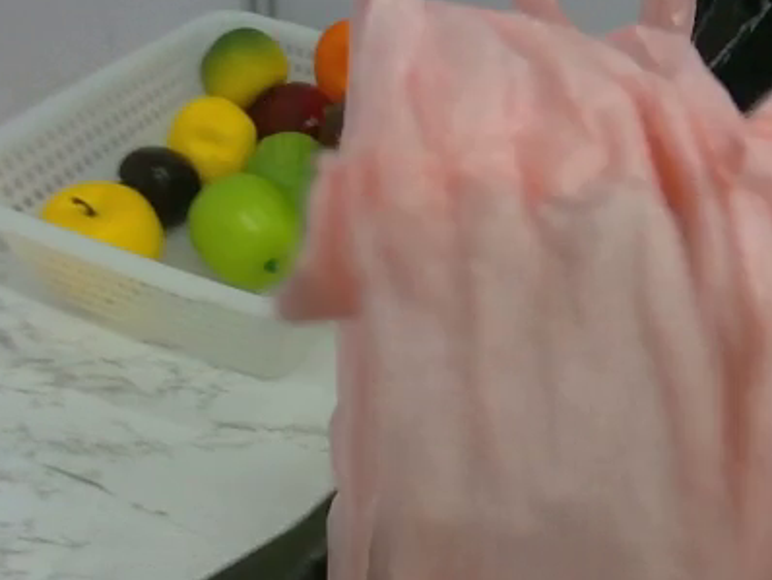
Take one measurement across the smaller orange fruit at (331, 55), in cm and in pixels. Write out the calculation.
Real size ~ 5.5 cm
Opposite edges: (330, 97), (333, 26)
Size in the image = sqrt((333 - 330)**2 + (97 - 26)**2) = 71 px
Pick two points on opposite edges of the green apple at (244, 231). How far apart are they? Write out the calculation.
Real size ~ 7.5 cm
Opposite edges: (209, 266), (284, 192)
Size in the image = sqrt((284 - 209)**2 + (266 - 192)**2) = 105 px
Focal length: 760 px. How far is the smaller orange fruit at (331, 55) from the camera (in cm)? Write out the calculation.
Distance from the camera = focal length * real size / size in the image = 760 * 5.5 / 71 = 58.9 cm
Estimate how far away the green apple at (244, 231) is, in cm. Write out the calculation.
Distance from the camera = focal length * real size / size in the image = 760 * 7.5 / 105 = 54.3 cm
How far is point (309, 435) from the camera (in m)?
0.50
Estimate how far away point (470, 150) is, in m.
0.08
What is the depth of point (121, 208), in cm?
51.6
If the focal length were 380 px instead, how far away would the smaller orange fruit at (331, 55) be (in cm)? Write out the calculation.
Distance from the camera = focal length * real size / size in the image = 380 * 5.5 / 71 = 29.4 cm
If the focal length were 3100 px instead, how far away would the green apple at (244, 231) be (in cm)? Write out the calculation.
Distance from the camera = focal length * real size / size in the image = 3100 * 7.5 / 105 = 221.4 cm
